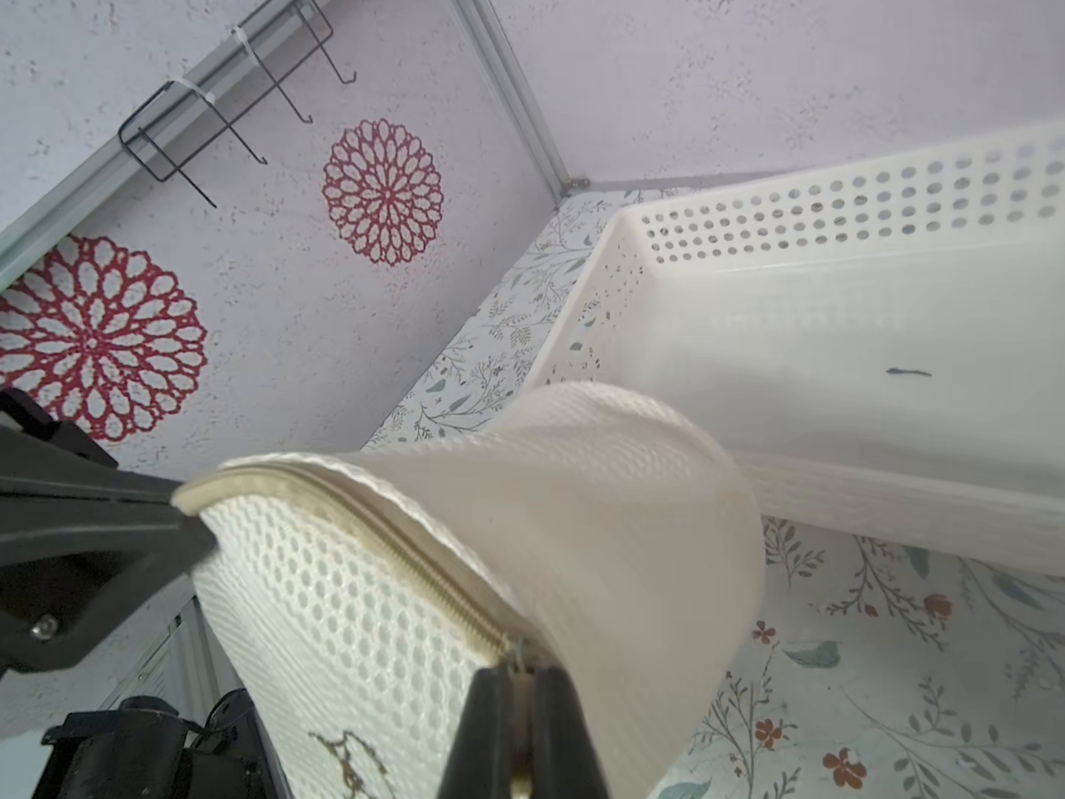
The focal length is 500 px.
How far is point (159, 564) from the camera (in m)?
0.16
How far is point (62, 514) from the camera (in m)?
0.14
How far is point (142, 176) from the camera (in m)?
0.52
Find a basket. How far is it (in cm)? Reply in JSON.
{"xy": [903, 325], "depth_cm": 36.3}
